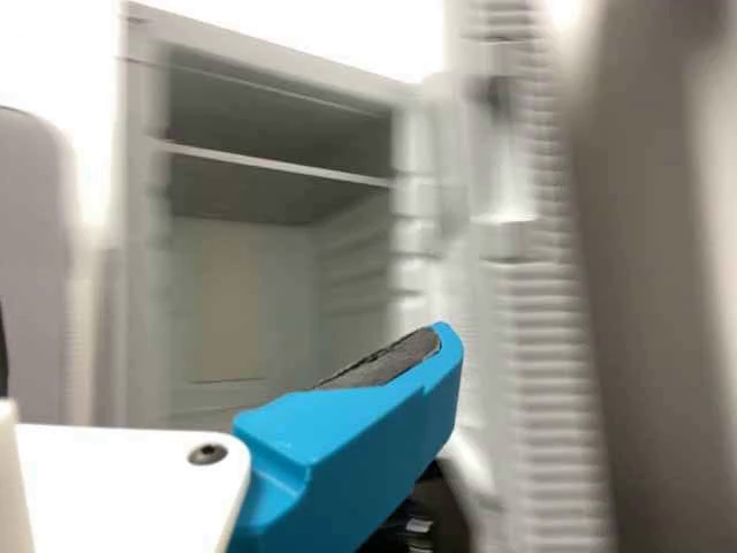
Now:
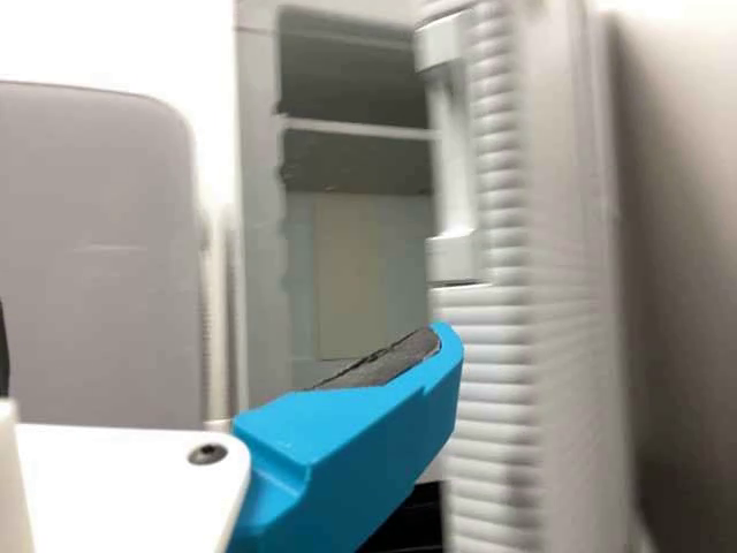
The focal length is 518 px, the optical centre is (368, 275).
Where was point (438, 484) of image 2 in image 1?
hidden
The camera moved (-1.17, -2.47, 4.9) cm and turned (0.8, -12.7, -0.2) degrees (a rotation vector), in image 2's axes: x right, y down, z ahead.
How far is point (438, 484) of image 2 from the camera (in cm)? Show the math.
In image 1: hidden, so can't triangulate
Estimated depth ≈ 43.6 cm
